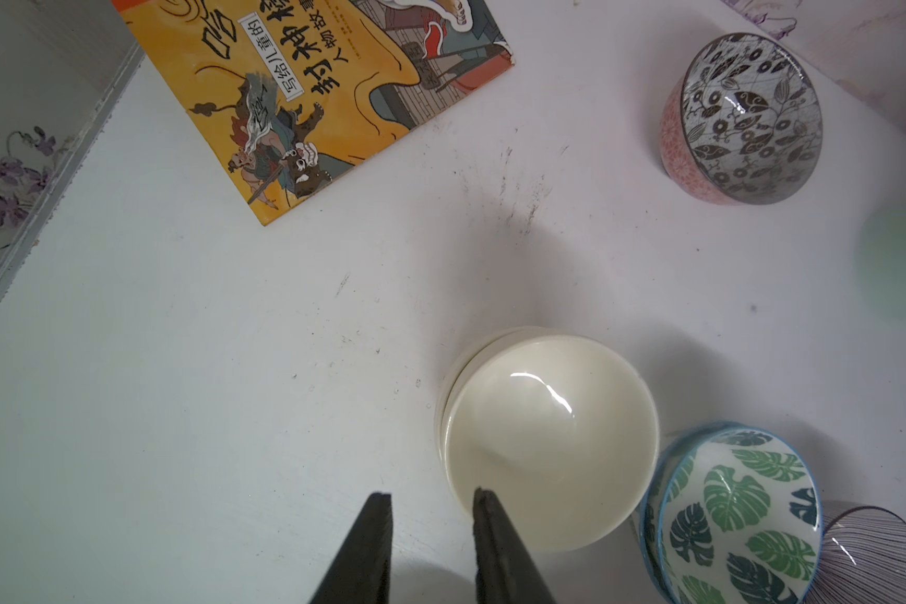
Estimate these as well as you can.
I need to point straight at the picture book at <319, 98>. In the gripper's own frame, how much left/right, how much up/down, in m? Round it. Go 0.08 m to the left and 0.10 m up.
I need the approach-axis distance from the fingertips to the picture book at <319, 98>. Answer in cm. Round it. Approx. 23 cm.
